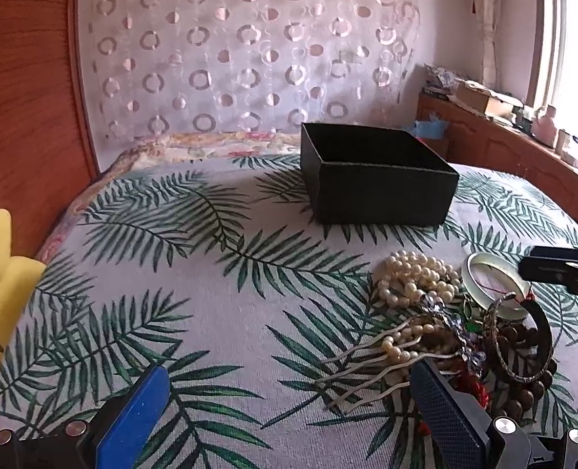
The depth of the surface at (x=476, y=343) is 13.6 cm.
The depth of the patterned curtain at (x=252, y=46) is 170.5 cm.
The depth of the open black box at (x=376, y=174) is 22.7 cm.
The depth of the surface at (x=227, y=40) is 165.0 cm.
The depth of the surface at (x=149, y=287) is 19.1 cm.
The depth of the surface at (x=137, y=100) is 175.7 cm.
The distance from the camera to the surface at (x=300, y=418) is 12.2 cm.
